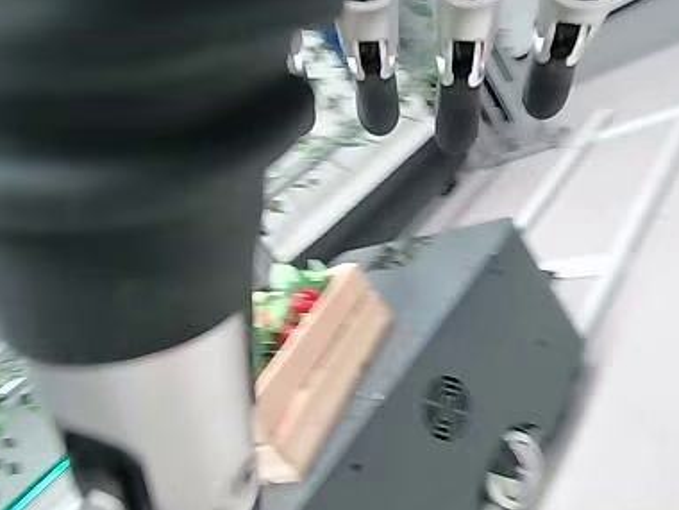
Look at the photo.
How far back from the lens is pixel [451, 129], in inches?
7.6
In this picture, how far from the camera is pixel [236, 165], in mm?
54
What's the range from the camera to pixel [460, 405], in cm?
80.3
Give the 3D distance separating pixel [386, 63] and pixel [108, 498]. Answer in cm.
13.7
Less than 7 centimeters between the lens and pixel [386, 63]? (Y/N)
N
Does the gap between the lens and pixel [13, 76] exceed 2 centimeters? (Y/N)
Y
